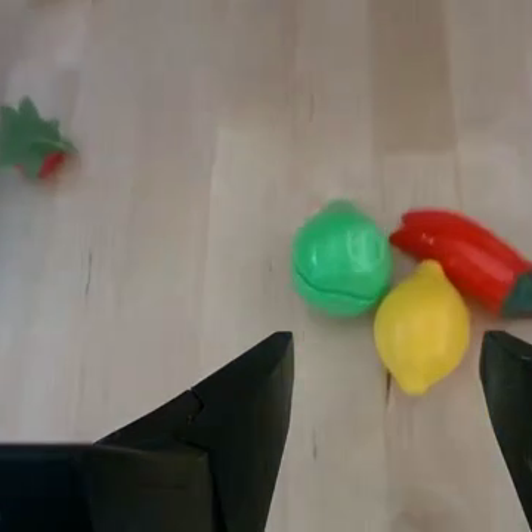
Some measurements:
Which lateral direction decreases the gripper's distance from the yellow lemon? right
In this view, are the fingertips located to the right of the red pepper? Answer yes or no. no
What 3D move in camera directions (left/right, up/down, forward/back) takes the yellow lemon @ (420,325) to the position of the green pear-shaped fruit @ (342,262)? left by 1.3 inches; up by 1.0 inches; forward by 0.3 inches
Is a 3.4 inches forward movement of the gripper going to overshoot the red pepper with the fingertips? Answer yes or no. no
